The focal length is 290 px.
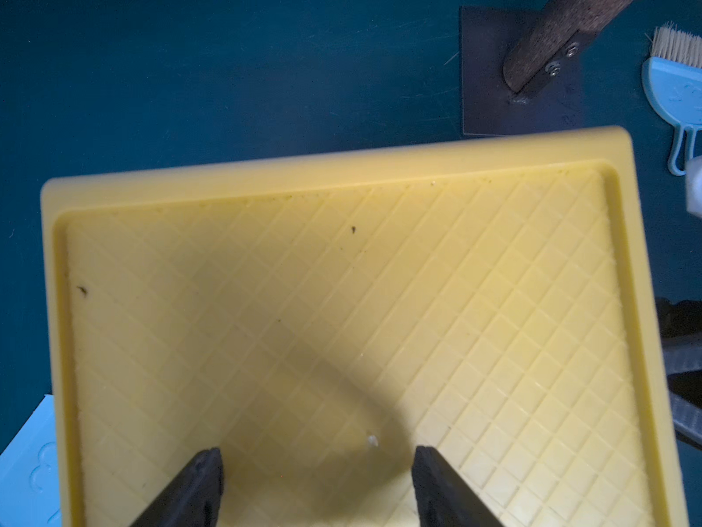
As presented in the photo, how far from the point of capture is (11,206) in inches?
10.78

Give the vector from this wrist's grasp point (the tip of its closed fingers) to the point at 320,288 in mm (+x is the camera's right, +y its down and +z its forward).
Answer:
(0, -46, 2)

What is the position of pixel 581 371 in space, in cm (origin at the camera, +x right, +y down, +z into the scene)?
(7.9, 3.5, 11.0)

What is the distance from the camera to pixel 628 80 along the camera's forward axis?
0.385 m

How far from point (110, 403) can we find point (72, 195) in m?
0.065

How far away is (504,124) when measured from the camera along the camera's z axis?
358 mm

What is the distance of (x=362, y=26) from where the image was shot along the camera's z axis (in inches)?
13.47

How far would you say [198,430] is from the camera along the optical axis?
0.086 meters

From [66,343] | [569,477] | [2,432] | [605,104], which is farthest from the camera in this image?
[605,104]

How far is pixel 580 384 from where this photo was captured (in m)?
0.110

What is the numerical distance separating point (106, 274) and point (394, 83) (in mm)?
343

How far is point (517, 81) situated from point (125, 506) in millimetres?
440

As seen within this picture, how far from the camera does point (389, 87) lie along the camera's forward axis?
0.342 m

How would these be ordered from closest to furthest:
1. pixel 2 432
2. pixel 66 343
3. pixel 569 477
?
1. pixel 66 343
2. pixel 569 477
3. pixel 2 432

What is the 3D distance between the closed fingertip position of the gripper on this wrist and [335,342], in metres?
0.030

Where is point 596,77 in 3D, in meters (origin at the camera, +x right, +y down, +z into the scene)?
(0.280, -0.201, 0.379)

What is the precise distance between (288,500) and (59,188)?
0.399 feet

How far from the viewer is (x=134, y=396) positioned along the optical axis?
0.277 ft

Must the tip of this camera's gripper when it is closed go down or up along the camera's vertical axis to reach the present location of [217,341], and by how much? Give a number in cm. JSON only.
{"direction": "up", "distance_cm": 3.0}

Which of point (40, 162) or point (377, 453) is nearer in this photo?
point (377, 453)

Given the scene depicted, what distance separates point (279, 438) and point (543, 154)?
12.6 centimetres

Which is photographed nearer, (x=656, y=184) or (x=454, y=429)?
(x=454, y=429)

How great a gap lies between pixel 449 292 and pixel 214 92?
0.335 meters

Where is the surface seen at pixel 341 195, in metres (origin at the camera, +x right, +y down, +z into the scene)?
(-0.004, -0.021, 0.101)

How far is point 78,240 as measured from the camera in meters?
0.089

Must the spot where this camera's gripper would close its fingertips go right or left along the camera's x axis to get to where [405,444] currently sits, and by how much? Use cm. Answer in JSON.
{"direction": "right", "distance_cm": 2.7}
